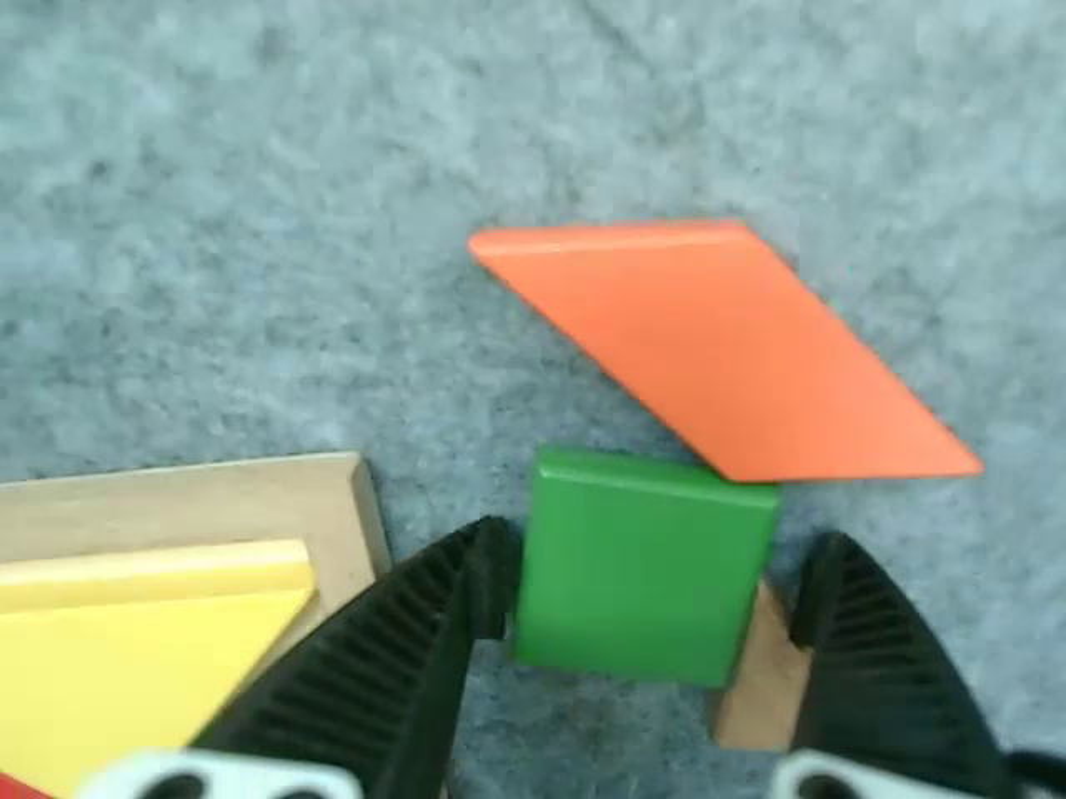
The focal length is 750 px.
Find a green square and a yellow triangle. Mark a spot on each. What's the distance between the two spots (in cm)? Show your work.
Green square: at (642, 568), depth ≈ 11.0 cm
Yellow triangle: at (135, 658), depth ≈ 12.1 cm
Difference in the image plane ≈ 8.1 cm
Depth difference = 12.1 - 11.0 = 1.1 cm
Total distance = √(difference in the image plane² + depth difference²) = √(8.1² + 1.1²) = 8.2 cm
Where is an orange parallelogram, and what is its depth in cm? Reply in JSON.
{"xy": [725, 350], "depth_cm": 9.7}
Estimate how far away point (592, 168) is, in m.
0.097
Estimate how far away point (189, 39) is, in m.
0.092
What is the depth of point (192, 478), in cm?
11.2
